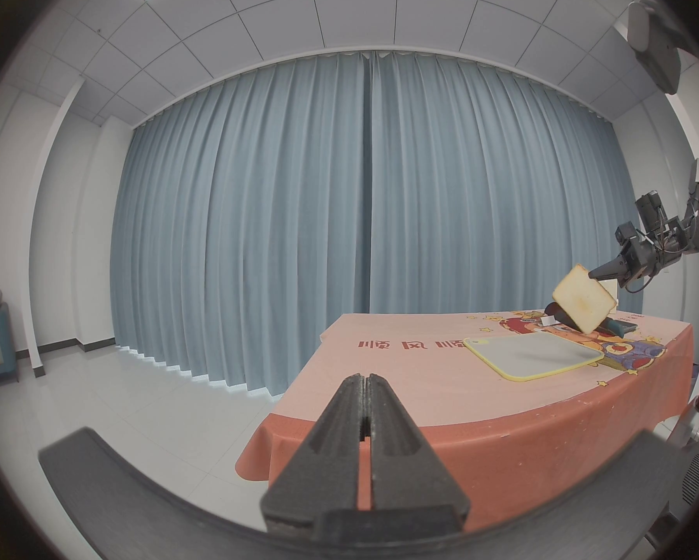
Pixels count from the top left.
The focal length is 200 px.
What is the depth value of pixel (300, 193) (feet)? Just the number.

3.9

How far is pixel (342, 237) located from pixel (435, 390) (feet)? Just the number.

3.4

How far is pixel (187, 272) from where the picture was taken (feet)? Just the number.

4.3

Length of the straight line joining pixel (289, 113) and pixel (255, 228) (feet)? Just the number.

3.0

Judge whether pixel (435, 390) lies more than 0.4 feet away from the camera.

yes

